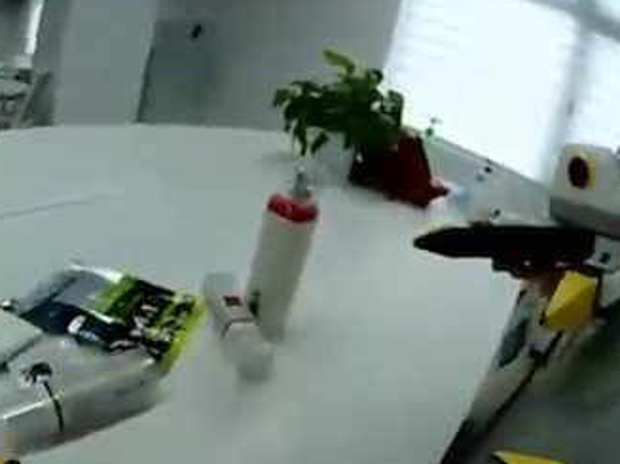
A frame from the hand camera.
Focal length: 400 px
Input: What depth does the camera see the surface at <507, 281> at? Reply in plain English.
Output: In camera coordinates, the surface at <507, 281> has a depth of 78 centimetres.
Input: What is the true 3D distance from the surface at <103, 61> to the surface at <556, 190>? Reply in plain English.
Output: The Euclidean distance from the surface at <103, 61> to the surface at <556, 190> measures 306 centimetres.
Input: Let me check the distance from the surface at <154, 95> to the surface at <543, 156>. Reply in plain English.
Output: The real-world distance between the surface at <154, 95> and the surface at <543, 156> is approximately 337 centimetres.
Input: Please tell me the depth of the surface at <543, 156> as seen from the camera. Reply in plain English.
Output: The picture puts the surface at <543, 156> at a depth of 211 centimetres.
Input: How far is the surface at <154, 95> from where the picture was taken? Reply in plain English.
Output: The z-distance from the camera to the surface at <154, 95> is 359 centimetres.
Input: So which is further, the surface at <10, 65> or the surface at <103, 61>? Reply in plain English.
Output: Checking the surface at <10, 65> against the surface at <103, 61>, the farther from the camera turns out to be the surface at <10, 65>.
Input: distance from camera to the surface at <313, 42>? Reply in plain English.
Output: The scene depth at the surface at <313, 42> is 274 centimetres.
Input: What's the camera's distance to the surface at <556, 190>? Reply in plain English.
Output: From where the picture was taken, the surface at <556, 190> is about 29 centimetres away.
